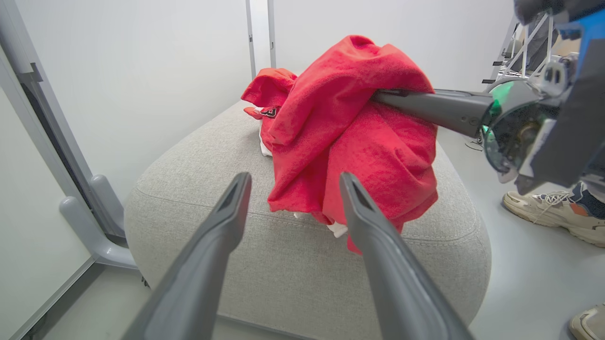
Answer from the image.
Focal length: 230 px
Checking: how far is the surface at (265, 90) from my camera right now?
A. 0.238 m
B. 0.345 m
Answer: B. 0.345 m
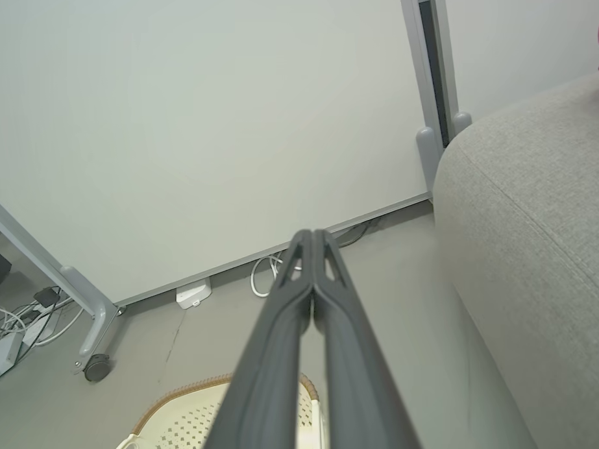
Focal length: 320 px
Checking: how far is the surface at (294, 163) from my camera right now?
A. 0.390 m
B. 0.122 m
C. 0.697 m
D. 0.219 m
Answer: C. 0.697 m
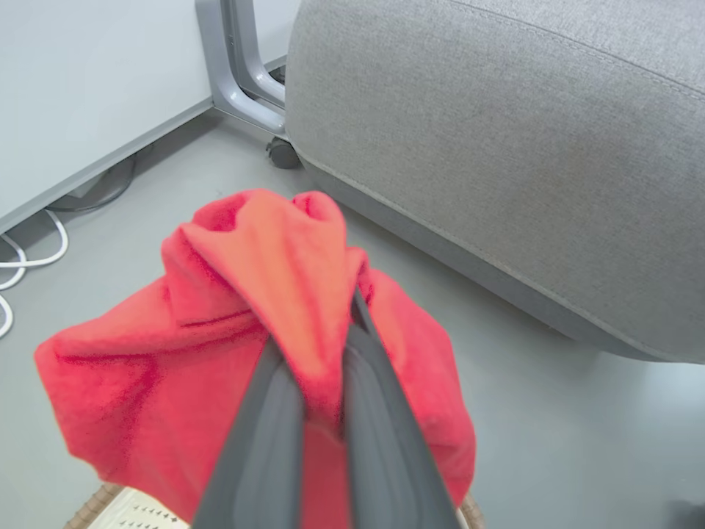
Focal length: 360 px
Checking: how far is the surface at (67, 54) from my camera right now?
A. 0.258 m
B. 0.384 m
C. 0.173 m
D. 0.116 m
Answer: B. 0.384 m
